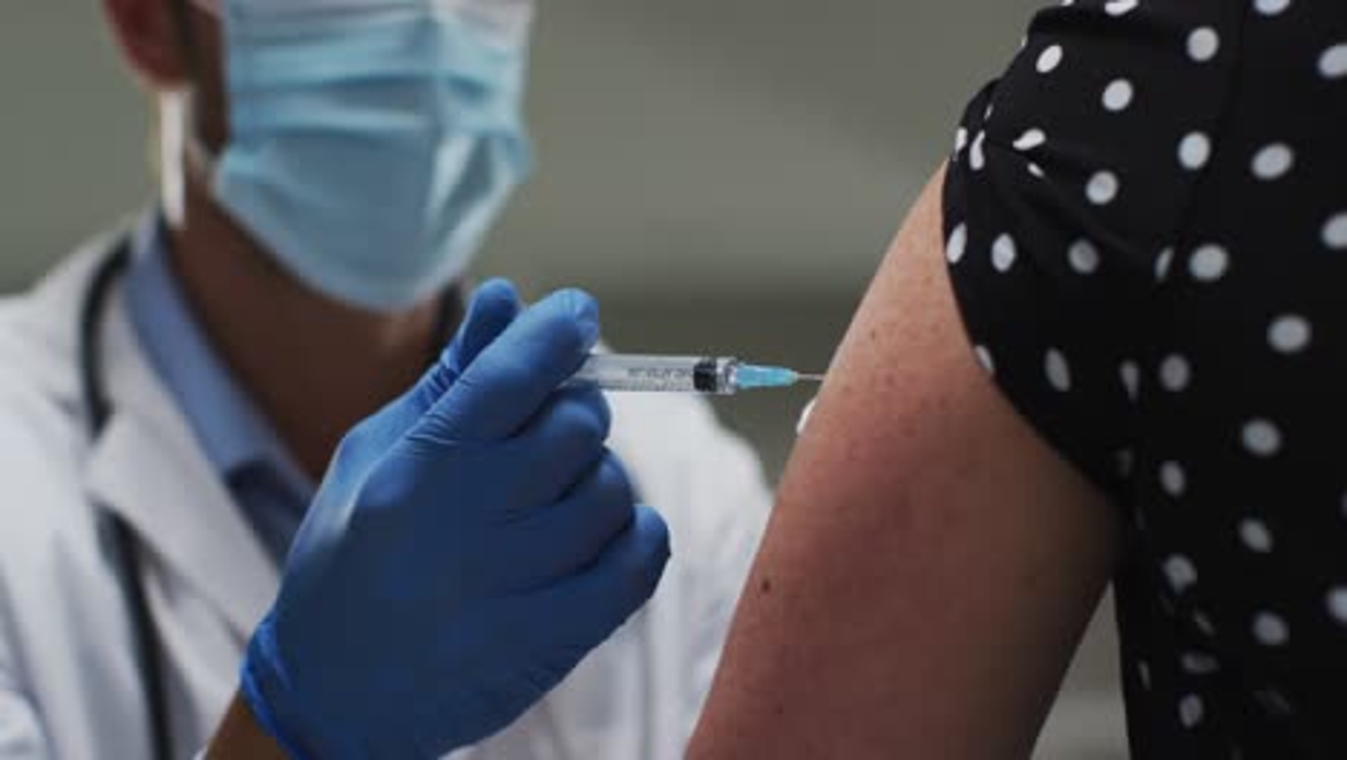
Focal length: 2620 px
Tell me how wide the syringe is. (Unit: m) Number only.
0.011
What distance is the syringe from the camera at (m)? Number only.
0.801
